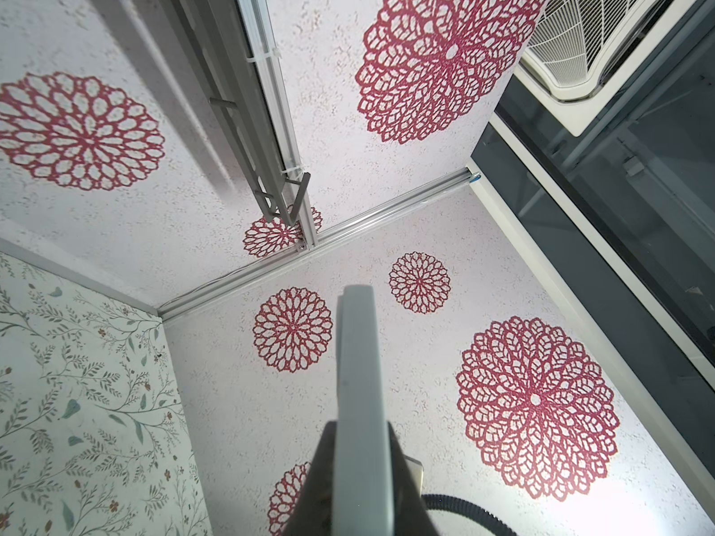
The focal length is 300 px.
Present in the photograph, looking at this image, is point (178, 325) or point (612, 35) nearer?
point (178, 325)

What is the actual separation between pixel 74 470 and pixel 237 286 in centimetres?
47.4

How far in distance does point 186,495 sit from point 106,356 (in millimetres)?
276

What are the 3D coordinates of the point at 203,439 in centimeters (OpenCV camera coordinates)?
(-35.2, 36.7, 69.6)

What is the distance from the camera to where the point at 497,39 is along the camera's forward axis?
0.553 meters

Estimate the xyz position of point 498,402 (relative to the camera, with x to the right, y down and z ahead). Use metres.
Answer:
(0.344, 0.308, 0.730)

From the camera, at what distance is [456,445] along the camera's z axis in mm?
697

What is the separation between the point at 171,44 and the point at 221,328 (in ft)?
1.969

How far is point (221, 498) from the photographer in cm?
65.8

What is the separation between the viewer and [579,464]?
686 millimetres

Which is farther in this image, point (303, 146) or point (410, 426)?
point (410, 426)

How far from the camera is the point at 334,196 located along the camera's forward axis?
729 millimetres

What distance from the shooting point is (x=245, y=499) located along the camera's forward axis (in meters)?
0.657

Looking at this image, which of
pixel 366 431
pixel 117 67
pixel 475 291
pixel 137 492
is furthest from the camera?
pixel 475 291

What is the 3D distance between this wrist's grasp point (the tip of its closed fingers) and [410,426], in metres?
0.695

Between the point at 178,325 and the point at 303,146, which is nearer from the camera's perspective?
the point at 303,146

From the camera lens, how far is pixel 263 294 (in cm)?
81.9

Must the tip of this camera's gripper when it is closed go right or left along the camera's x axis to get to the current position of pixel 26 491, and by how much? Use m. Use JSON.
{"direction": "left", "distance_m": 0.342}

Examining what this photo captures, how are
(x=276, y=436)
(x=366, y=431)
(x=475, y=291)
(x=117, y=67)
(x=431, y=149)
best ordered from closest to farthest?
(x=366, y=431) → (x=117, y=67) → (x=276, y=436) → (x=431, y=149) → (x=475, y=291)

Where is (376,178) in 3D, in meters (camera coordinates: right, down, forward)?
(0.045, -0.209, 0.749)

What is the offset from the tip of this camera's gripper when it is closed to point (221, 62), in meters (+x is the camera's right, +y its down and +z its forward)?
(-0.133, -0.236, 0.196)

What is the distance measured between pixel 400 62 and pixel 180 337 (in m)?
0.766

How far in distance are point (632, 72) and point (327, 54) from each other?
1.750 metres

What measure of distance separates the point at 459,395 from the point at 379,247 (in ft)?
1.377

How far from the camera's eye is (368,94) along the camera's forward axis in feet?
1.718

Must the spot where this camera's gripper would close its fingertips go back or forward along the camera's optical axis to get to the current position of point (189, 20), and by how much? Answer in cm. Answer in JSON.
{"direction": "forward", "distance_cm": 16.7}

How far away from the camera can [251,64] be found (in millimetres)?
374
